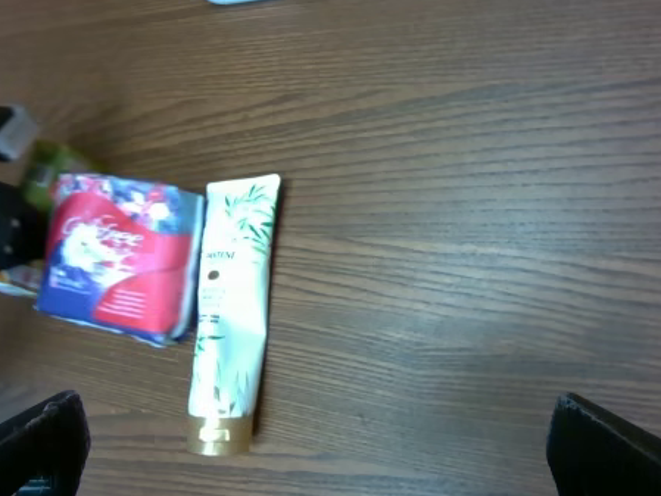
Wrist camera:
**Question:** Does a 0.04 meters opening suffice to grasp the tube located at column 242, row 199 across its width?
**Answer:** No

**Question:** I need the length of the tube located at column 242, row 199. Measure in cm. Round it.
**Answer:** 21 centimeters

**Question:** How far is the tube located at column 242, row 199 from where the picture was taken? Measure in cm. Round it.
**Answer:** 38 centimeters

